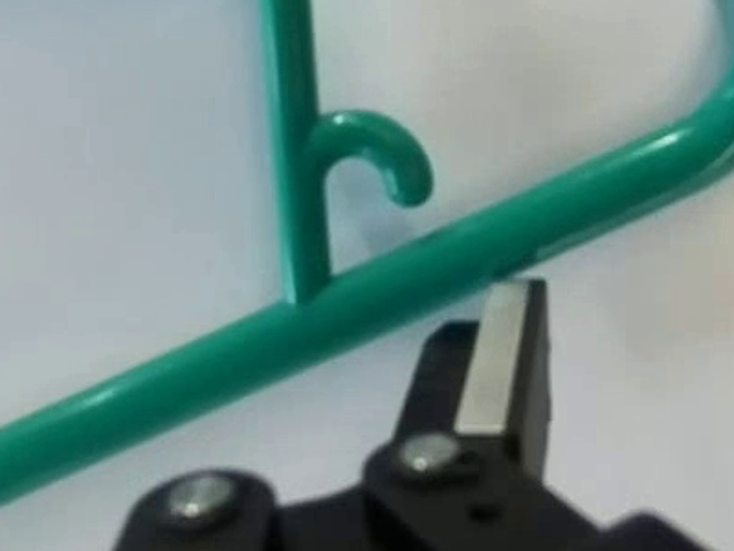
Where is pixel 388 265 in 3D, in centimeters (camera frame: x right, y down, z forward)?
(0.3, -0.1, 15.8)

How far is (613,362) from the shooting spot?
0.159 meters

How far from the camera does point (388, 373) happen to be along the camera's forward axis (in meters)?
0.168

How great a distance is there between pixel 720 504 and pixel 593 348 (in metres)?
0.027

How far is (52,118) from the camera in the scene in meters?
0.165

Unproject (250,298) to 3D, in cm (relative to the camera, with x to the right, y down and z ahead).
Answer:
(-1.4, 0.3, 16.7)

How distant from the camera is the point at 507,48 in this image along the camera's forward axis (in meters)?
0.148

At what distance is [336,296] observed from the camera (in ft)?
0.526

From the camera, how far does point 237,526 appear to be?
0.112 meters

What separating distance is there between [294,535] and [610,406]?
0.058 metres

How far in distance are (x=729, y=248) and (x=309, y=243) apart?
0.051 meters

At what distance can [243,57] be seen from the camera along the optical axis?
0.157m

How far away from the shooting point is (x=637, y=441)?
16.2 centimetres
